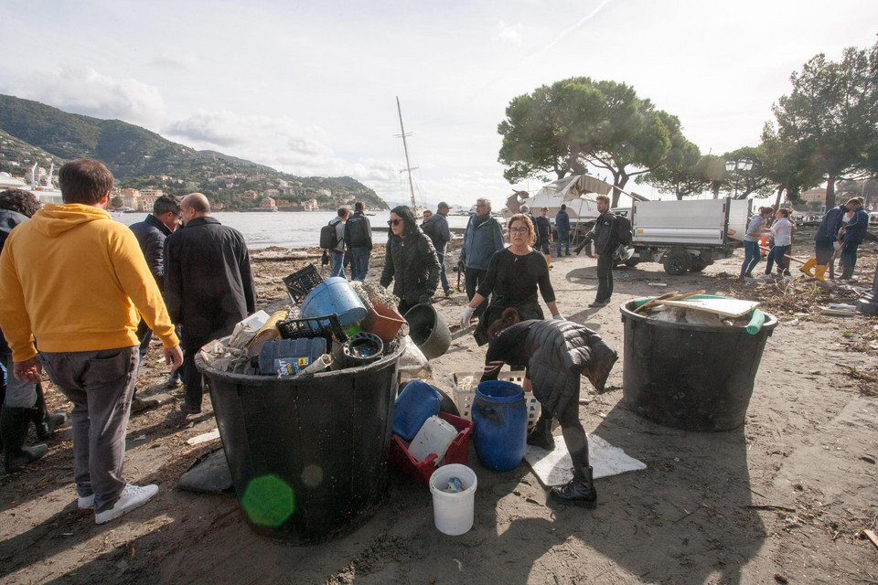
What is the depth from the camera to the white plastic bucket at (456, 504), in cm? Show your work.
Opposite edges: (453, 463), (453, 536)
True size parallel to the image plane ≈ 39.6 cm
Size in pixels = 536 − 463 = 73 px
Focal length ≈ 410 px
Distance = focal length × true size / size in pixels = 410 × 39.6 / 73 = 222.4 cm
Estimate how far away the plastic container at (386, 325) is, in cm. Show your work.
Opposite edges: (368, 311), (399, 331)
True size parallel to the image plane ≈ 22.8 cm
Size in pixels = √((399 − 368)² + (331 − 311)²) = 37 px
Distance = focal length × true size / size in pixels = 410 × 22.8 / 37 = 252.6 cm
